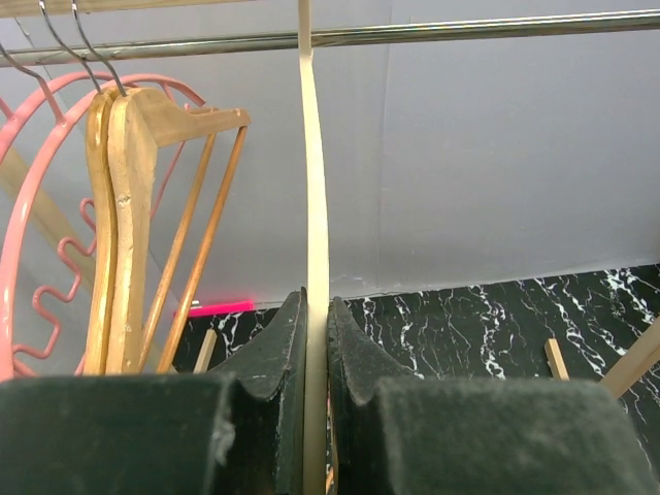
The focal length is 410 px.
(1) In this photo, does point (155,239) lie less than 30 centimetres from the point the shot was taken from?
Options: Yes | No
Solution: No
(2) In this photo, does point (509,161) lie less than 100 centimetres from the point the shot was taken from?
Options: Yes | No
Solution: Yes
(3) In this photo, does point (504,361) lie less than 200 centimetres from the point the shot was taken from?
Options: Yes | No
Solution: Yes
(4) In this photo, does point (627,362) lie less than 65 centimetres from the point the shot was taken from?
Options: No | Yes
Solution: Yes
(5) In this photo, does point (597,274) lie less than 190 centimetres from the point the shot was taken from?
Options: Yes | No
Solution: Yes
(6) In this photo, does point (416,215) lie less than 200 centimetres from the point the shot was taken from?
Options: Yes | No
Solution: Yes
